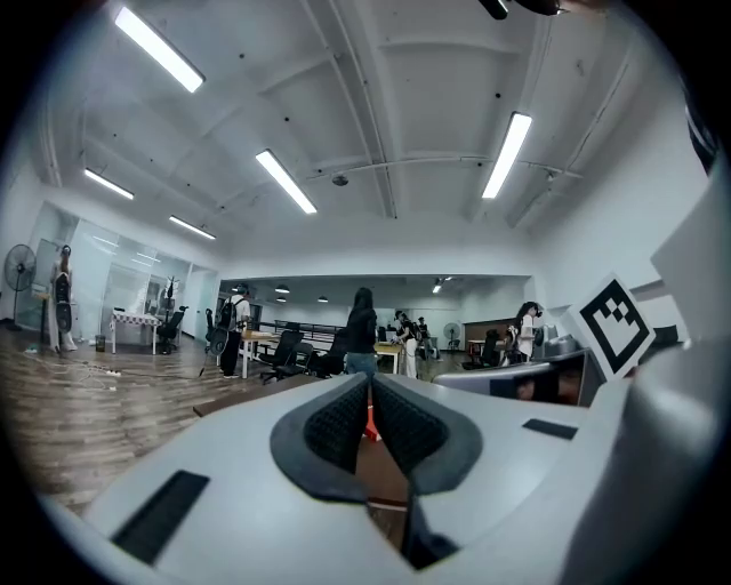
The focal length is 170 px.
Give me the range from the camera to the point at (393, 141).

5.6 ft

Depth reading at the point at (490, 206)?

8.1 ft

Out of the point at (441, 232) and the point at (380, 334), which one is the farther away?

The point at (380, 334)

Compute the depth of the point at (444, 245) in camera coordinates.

9.6 ft

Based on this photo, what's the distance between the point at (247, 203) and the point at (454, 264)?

14.7 ft

